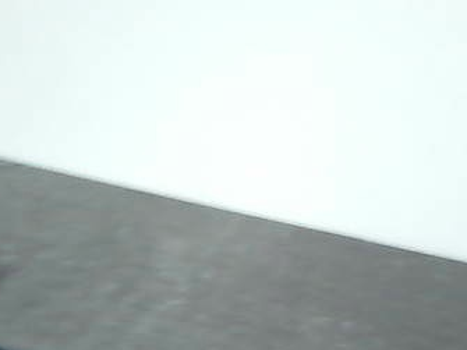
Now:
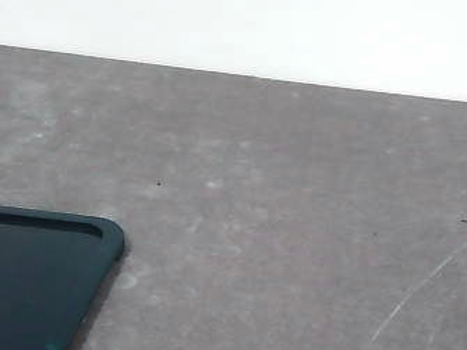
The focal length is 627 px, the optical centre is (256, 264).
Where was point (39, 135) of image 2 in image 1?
[175, 303]
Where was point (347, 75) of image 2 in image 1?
[450, 248]
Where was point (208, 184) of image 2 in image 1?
out of view
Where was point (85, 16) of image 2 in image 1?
[222, 177]
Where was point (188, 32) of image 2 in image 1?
[308, 198]
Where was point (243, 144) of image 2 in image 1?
[344, 324]
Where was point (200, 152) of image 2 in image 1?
[305, 332]
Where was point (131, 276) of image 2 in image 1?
out of view
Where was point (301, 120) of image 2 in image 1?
[400, 298]
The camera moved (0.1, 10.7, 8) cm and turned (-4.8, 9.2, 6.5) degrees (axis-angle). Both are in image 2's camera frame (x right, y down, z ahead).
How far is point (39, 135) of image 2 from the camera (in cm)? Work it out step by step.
Same point in image 1: (175, 303)
Lens distortion: small
Without the rotation = (175, 303) rotated by (4.8, -9.2, -6.5) degrees = (72, 266)
Shift in y = 266 - 135 = 131 px
Pixels from centre = 266 - 264 = 2 px
Depth = (focal length * move down - pixels from centre * move ahead) / shift = (627 * 10.7 - 2 * 8) / 131 = (6708.9 - 16) / 131 = 6692.9 / 131 = 51.1 cm
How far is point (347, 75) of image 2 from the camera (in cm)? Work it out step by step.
Same point in image 1: (450, 248)
Lens distortion: small
Without the rotation = (450, 248) rotated by (4.8, -9.2, -6.5) degrees = (339, 181)
Shift in y = 181 - 75 = 106 px
Pixels from centre = 181 - 264 = -83 px
Depth = (focal length * move down - pixels from centre * move ahead) / shift = (627 * 10.7 - (-83) * 8) / 106 = (6708.9 - (-664)) / 106 = 7372.9 / 106 = 69.6 cm
